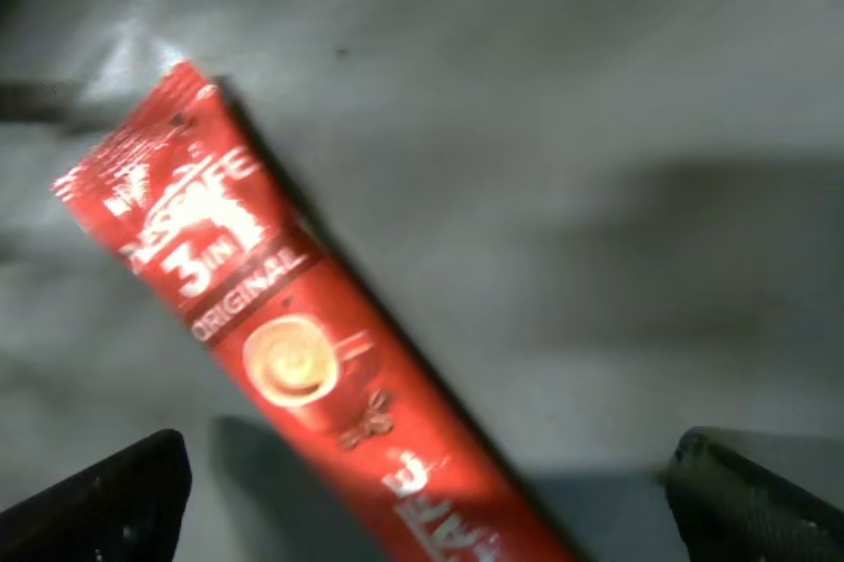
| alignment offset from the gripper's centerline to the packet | left 2 inches / up 2 inches |
